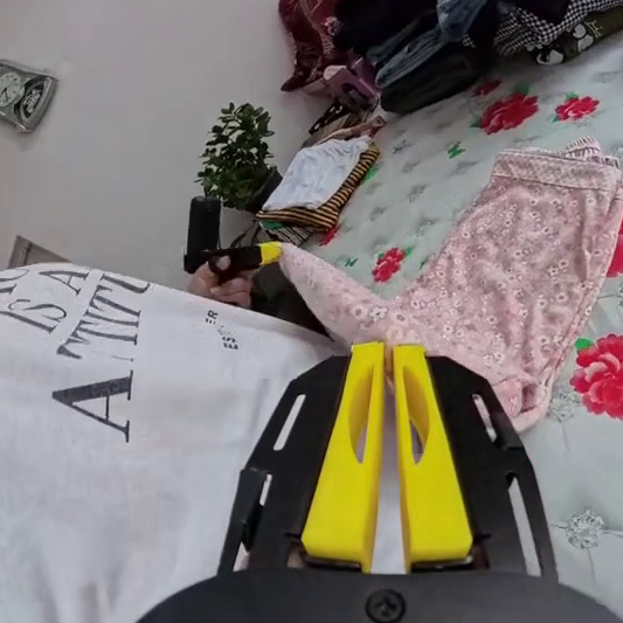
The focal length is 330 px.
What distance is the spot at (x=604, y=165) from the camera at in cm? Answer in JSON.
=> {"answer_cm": 27.7}
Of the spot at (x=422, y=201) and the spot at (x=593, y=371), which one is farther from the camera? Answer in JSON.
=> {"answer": "spot at (x=422, y=201)"}
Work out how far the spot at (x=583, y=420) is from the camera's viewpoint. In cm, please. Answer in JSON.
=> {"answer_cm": 21.5}
